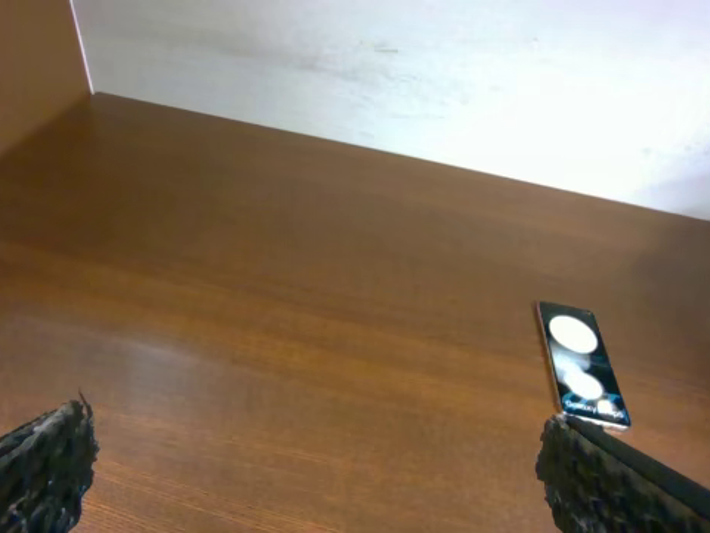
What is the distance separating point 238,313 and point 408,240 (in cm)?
26.9

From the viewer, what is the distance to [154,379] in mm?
440

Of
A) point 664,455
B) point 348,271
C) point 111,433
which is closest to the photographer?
point 111,433

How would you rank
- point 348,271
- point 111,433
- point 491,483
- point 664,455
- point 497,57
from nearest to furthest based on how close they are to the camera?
point 111,433
point 491,483
point 664,455
point 348,271
point 497,57

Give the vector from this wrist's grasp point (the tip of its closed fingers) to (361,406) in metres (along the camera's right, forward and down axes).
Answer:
(0.012, 0.368, 0.101)

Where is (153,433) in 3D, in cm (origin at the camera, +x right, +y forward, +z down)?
(-17.4, 40.3, 14.3)

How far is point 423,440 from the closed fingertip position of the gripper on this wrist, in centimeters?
38.2

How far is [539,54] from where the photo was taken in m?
0.730

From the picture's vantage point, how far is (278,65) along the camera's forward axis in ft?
2.565

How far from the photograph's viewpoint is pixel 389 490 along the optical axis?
40.6 cm

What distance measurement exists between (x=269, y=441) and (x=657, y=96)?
2.473 feet

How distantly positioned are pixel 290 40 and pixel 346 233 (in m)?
0.336

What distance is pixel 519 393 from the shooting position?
0.511m

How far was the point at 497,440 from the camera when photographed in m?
0.463

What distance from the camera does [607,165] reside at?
0.831m

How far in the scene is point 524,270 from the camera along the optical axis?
0.672m

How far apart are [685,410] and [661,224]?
1.351ft

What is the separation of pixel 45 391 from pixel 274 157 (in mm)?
492

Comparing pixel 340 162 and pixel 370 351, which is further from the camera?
pixel 340 162

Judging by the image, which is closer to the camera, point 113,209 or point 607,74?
point 113,209

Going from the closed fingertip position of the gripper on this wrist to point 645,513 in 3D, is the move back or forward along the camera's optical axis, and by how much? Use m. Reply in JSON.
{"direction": "back", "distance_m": 0.023}

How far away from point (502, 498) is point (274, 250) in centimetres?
37.0

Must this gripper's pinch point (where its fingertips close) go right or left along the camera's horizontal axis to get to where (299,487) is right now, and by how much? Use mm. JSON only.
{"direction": "left", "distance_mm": 40}

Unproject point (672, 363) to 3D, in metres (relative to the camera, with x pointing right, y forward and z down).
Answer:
(0.376, 0.587, 0.115)

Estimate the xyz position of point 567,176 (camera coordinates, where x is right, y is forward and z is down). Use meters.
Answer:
(0.367, 0.853, -0.155)

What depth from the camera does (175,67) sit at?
2.621ft

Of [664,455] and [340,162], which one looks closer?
[664,455]
